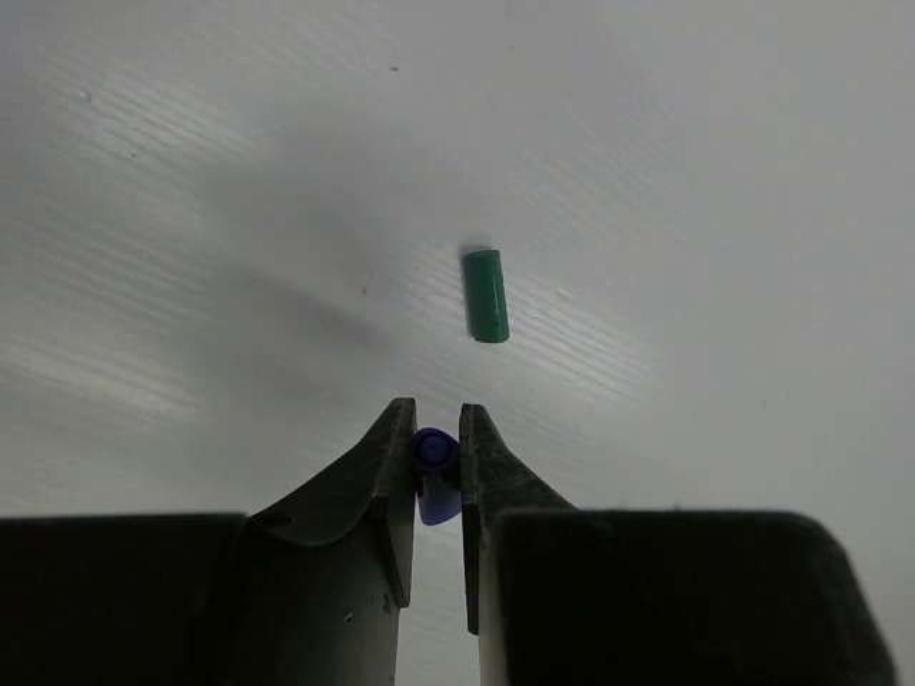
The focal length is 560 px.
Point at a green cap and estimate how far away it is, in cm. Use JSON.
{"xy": [486, 296], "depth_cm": 18.6}
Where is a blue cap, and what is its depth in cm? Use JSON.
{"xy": [436, 479], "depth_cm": 12.6}
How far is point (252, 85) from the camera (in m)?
0.156
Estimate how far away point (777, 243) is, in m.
0.225
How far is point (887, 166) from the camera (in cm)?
23.2
